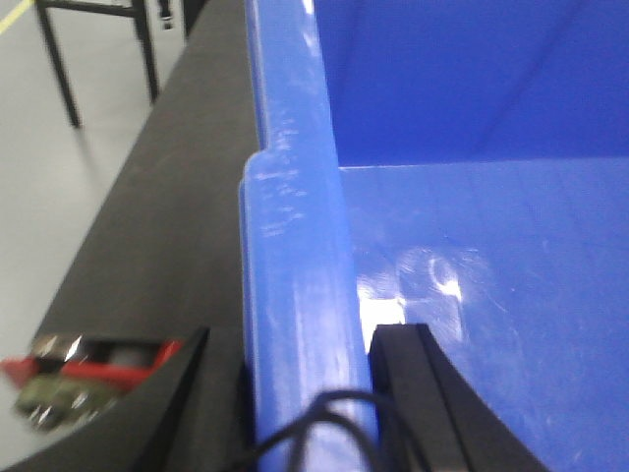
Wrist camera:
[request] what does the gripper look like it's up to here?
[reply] The fingers are right at the rim of the blue container, so it may be grasping or moving it, but one frame doesn't settle that.
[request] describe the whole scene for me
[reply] A glossy blue container with a thick rim fills the middle and right of the view, with dark gripper fingers and a thin black cable or strap in front at the bottom. To the left are a dark grey surface and some shiny red and greenish items, all blurry. Dark furniture legs stand on a light floor in the background.
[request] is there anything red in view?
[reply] Yes, there's a shiny red item at the lower left.
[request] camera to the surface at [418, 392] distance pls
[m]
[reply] 0.084 m.
